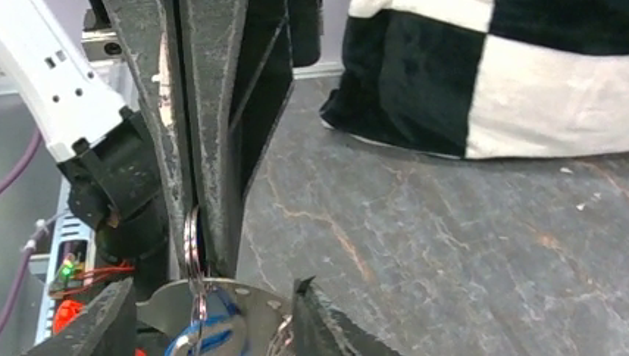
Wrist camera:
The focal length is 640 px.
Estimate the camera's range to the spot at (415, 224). 61.9 centimetres
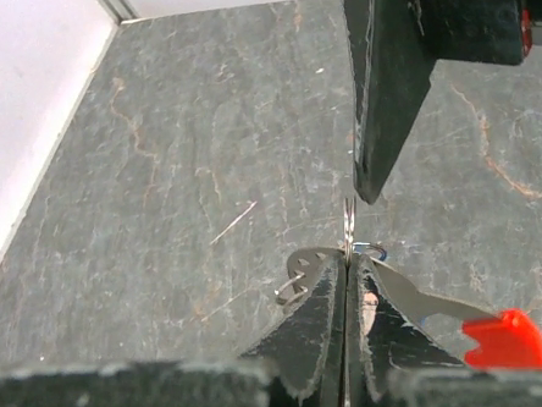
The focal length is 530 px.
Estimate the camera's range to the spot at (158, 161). 70.7 centimetres
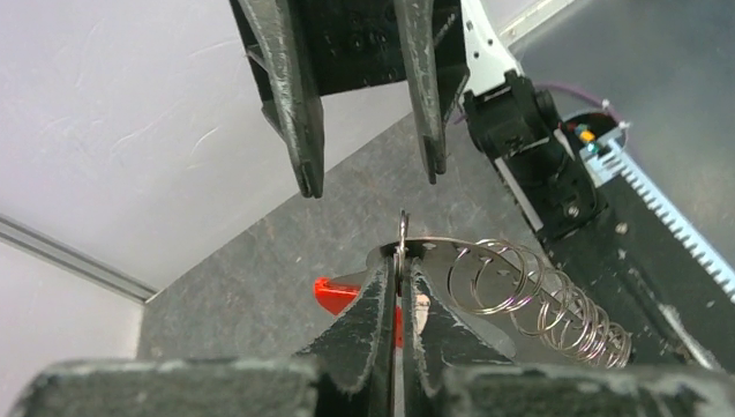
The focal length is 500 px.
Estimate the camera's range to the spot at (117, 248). 95.2 centimetres
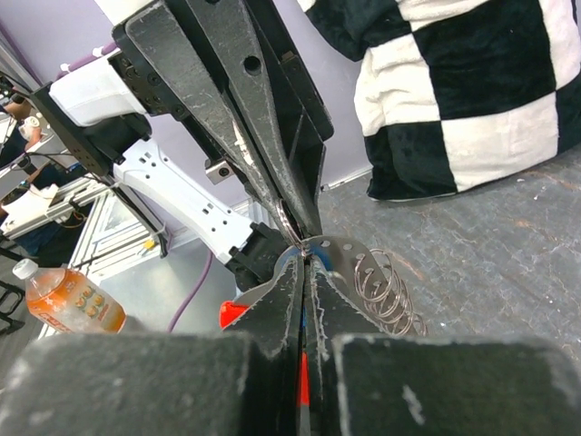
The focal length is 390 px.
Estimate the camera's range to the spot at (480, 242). 56.3 centimetres
